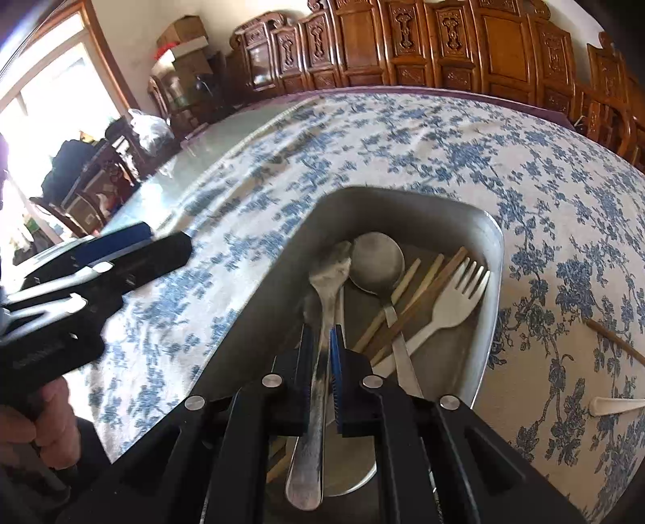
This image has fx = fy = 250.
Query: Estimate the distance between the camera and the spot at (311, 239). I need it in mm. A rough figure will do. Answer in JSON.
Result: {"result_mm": 166}
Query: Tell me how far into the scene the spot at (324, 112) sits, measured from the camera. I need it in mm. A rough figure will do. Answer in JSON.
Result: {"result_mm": 445}
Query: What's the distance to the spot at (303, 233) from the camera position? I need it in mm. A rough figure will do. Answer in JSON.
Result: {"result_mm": 158}
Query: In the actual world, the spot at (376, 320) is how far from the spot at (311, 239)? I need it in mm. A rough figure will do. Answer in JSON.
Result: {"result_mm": 69}
